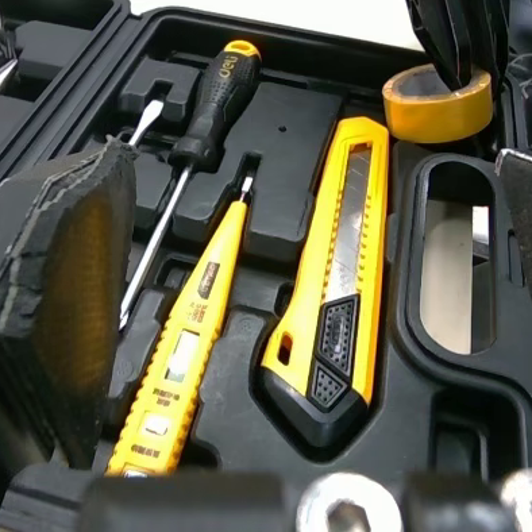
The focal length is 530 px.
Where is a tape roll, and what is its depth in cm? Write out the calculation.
Position in the image: (427, 112)
Edge pixels: (385, 103), (492, 103)
Span in pixels = 492 - 385 = 107 px
Real span: about 4.4 cm
Distance from the camera = focal length * real span / span in pixels = 530 * 4.4 / 107 = 21.8 cm
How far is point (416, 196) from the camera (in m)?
0.20
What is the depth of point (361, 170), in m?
0.22
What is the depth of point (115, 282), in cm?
8.6
